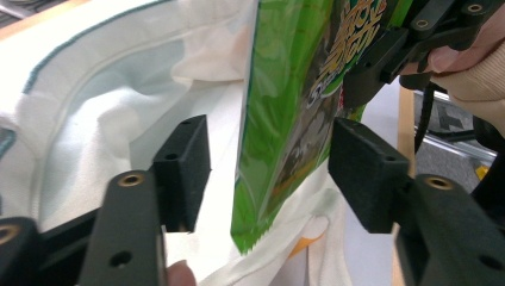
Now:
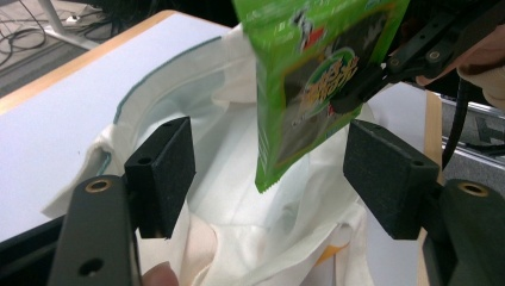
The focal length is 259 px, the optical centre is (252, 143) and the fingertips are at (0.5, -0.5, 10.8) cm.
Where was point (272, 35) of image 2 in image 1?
out of view
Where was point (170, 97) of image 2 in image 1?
[115, 67]
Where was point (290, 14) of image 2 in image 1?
out of view
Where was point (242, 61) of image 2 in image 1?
[205, 29]
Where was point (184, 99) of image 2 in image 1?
[133, 72]
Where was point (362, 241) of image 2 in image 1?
[339, 233]
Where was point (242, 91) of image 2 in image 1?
[207, 67]
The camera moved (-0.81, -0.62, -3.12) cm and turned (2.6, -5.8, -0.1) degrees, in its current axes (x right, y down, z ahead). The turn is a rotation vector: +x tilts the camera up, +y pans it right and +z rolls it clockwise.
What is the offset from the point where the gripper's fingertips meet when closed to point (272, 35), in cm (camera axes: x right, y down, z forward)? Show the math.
In image 1: out of view, so can't triangulate
Depth ≈ 11.1 cm
Right of the camera = (x - centre x) · depth / focal length = (272 - 252) · 11.1 / 259 = 0.9 cm
Down from the camera = (y - centre y) · depth / focal length = (35 - 143) · 11.1 / 259 = -4.6 cm
From the fingertips = (right, down, depth) - fingertips = (0.9, -4.6, 11.1) - (0.5, -0.5, 10.8) = (0.4, -4.1, 0.3) cm
Would the fingertips close on that exact spot? no
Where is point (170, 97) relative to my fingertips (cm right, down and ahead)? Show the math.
In image 1: (115, 67)
Lens distortion: small
With the camera's turn undone = (115, 67) rotated by (-2.6, 5.8, 0.1) degrees = (148, 83)
Shift in x = 148 - 170 = -22 px
Pixels from centre = 148 - 252 = -104 px
Depth = (focal length · move right - pixels from centre · move ahead) / shift = (259 · (-0.81) - (-104) · (-3.12)) / (-22) = (-209.79 - 324.48) / (-22) = -534.27 / (-22) = 24.3 cm
Right of the camera = (x - centre x) · depth / focal length = (170 - 252) · 24.3 / 259 = -7.7 cm
Down from the camera = (y - centre y) · depth / focal length = (97 - 143) · 24.3 / 259 = -4.3 cm
From the fingertips = (right, down, depth) - fingertips = (-7.7, -4.3, 24.3) - (0.5, -0.5, 10.8) = (-8.2, -3.8, 13.5) cm
Would the fingertips close on that exact spot? no
